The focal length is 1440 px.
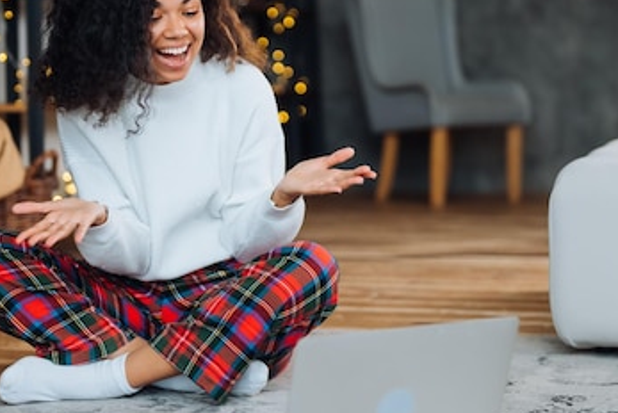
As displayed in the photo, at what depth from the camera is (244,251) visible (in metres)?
2.35

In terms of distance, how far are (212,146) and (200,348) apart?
34 centimetres

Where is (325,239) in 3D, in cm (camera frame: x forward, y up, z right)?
(454, -10, 5)

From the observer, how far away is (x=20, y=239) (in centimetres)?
223

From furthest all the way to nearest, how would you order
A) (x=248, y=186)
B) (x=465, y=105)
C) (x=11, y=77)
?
1. (x=465, y=105)
2. (x=11, y=77)
3. (x=248, y=186)

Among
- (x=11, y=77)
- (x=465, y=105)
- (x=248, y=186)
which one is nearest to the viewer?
(x=248, y=186)

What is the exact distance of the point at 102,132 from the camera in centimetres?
237

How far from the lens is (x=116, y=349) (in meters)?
2.33

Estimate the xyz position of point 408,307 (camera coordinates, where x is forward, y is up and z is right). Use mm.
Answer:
(3271, -226, 224)

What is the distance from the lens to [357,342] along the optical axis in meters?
1.70

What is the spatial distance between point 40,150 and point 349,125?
2.43 m

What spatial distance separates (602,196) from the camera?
2.66m

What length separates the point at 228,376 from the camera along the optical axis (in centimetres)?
224

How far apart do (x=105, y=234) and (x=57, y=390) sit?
0.26m

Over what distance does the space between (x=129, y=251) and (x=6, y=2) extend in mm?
2303

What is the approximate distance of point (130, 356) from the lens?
7.53ft

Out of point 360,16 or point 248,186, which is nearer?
point 248,186

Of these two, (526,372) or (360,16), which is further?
(360,16)

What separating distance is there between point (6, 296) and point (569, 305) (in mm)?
1035

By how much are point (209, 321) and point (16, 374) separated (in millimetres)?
323

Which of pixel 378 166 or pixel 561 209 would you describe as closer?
pixel 561 209

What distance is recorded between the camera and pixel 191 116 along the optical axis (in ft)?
7.80

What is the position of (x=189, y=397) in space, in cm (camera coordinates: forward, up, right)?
(233, -31, -19)
